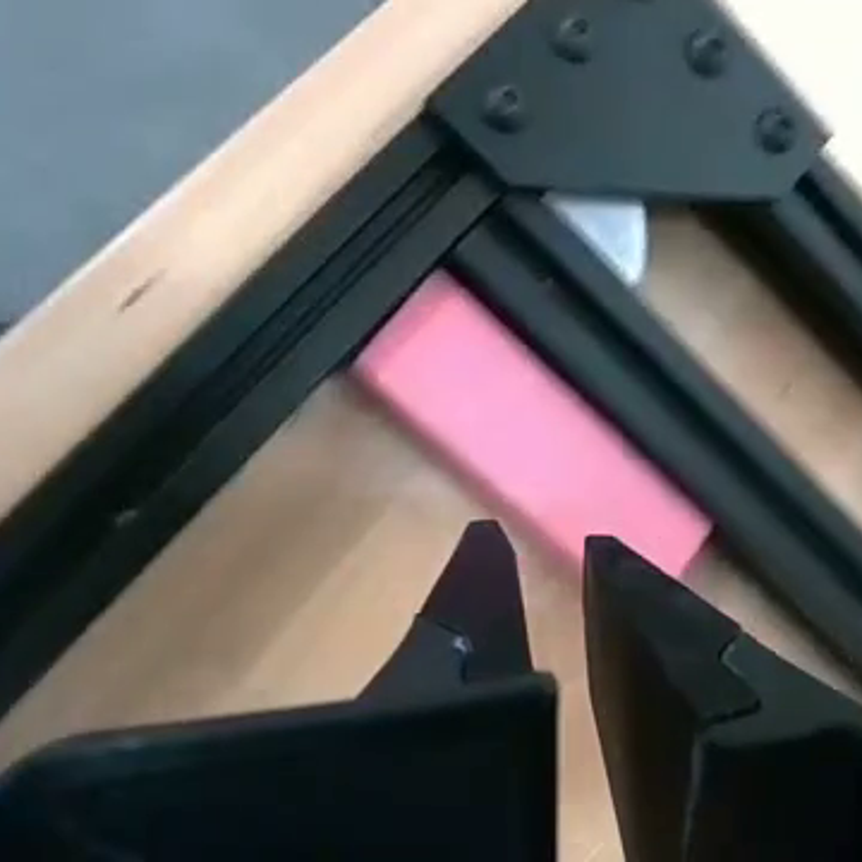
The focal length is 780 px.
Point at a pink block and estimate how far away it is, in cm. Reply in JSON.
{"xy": [532, 456], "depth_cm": 14.7}
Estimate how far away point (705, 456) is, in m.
0.154
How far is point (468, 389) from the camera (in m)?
0.144
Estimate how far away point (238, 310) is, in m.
0.127
